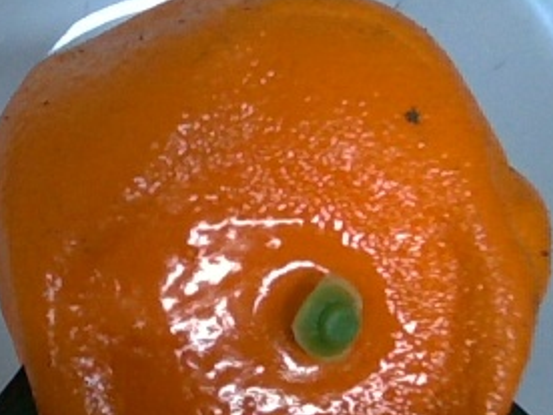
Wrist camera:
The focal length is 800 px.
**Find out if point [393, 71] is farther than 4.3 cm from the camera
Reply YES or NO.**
YES

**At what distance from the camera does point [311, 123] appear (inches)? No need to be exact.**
3

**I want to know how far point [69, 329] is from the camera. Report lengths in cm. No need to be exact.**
7

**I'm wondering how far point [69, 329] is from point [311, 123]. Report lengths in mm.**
31

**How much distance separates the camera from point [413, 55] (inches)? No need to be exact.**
3

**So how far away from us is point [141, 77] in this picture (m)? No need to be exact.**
0.08

